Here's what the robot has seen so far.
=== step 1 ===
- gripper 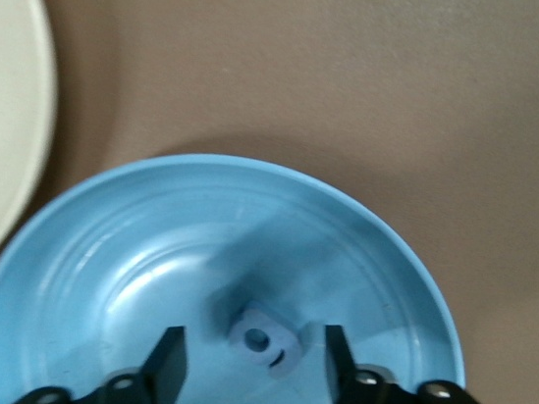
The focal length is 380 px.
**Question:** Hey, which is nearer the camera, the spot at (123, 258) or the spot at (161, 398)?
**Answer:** the spot at (161, 398)

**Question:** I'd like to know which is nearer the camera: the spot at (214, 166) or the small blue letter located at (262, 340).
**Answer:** the spot at (214, 166)

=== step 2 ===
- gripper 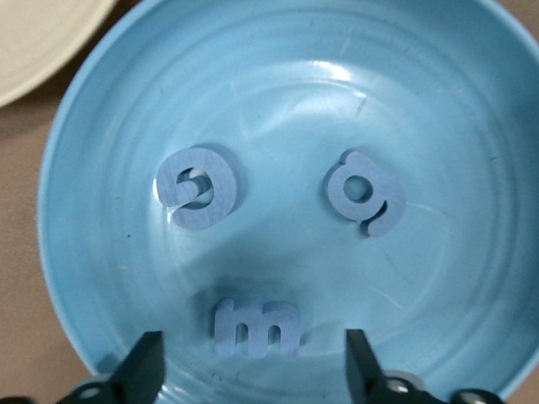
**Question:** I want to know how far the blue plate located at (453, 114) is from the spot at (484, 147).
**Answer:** about 1.8 cm

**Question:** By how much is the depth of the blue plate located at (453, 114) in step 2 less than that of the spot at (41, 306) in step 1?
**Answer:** 2.4 cm

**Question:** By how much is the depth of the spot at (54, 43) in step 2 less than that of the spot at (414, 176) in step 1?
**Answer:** 2.1 cm

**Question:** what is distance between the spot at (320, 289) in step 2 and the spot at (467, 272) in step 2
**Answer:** about 6.2 cm

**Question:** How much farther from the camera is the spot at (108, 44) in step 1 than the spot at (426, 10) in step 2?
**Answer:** 2.7 cm

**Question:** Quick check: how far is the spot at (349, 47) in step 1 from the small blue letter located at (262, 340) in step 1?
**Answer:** about 12.8 cm

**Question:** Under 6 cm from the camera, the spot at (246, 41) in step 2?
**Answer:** no

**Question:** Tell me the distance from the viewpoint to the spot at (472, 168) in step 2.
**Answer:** about 15.0 cm

